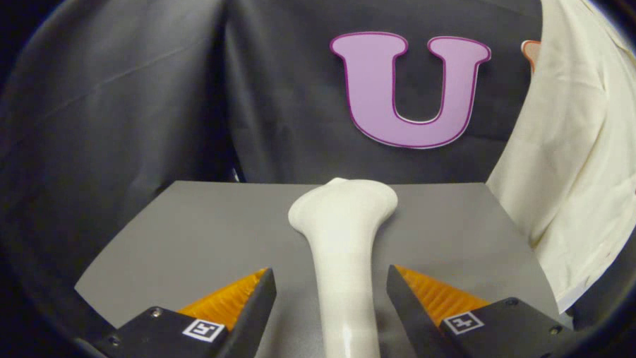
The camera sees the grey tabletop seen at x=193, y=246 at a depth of 23.0 centimetres.
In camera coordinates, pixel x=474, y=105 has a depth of 39.2 centimetres.
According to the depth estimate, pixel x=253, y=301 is 10.4 centimetres from the camera.
